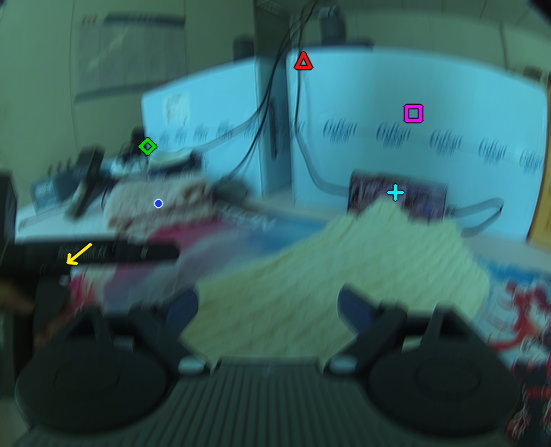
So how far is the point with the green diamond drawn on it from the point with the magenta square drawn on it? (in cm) 75.5cm
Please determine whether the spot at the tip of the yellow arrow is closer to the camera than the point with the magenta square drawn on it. yes
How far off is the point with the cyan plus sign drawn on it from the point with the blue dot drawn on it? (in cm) 38.0cm
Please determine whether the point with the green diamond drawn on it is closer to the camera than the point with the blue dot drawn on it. no
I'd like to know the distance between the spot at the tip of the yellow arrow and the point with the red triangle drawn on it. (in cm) 42.2cm
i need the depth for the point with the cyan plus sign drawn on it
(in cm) 36.8cm
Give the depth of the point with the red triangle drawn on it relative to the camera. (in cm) 35.7cm
